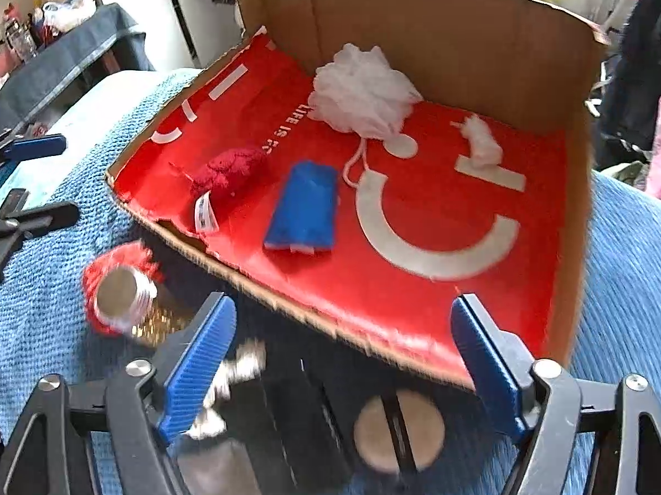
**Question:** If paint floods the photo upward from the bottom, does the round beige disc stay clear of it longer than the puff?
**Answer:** no

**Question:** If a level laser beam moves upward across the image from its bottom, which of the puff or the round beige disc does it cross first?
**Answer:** the round beige disc

